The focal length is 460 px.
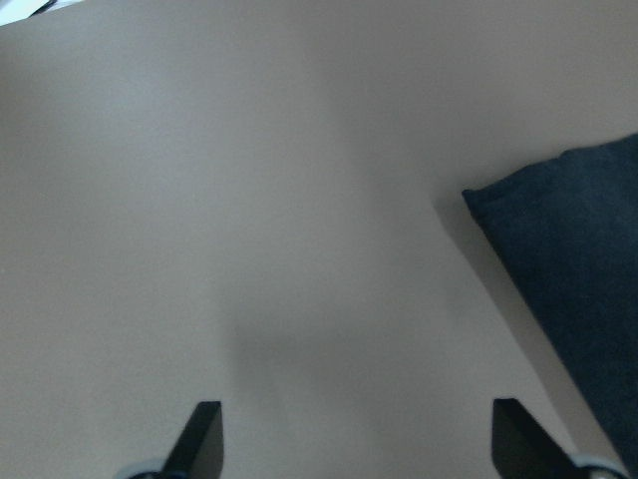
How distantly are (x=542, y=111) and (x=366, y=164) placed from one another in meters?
0.11

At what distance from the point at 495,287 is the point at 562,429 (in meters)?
0.07

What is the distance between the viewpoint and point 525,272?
217 mm

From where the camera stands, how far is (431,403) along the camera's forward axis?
205 millimetres

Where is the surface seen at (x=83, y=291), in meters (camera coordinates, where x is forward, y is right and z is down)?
(0.221, -0.113, 0.024)

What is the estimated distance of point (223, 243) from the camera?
0.23m

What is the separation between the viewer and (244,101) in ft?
0.84

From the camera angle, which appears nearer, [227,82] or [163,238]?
[163,238]

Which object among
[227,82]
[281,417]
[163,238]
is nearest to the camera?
[281,417]

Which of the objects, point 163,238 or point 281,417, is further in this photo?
point 163,238

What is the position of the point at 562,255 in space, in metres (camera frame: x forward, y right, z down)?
(0.219, 0.115, 0.006)

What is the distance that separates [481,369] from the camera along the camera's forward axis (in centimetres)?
21.1

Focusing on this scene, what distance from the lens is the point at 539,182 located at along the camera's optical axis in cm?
22.7

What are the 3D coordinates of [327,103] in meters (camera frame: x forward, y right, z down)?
(0.256, 0.004, -0.077)

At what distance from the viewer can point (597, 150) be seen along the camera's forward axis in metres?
0.24

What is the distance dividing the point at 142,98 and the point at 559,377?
0.25 m

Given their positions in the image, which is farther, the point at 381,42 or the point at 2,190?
the point at 381,42

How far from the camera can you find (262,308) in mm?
220

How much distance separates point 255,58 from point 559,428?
0.24 metres

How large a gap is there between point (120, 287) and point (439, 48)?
21.6 cm

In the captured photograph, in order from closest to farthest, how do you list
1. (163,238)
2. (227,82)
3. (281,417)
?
(281,417), (163,238), (227,82)

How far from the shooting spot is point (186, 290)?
0.730ft

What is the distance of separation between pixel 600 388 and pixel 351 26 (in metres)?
0.23
